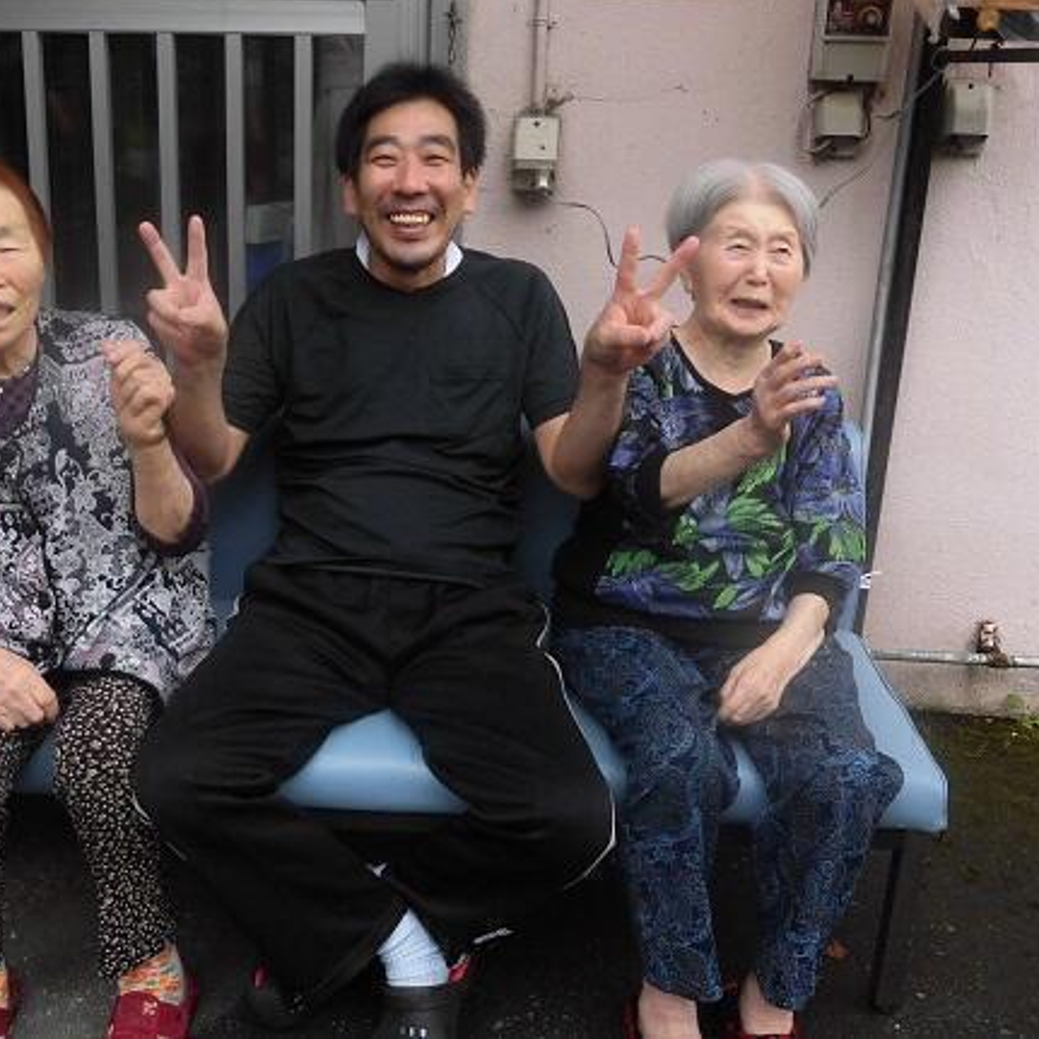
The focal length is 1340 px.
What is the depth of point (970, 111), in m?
2.235
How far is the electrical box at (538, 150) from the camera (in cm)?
232.9
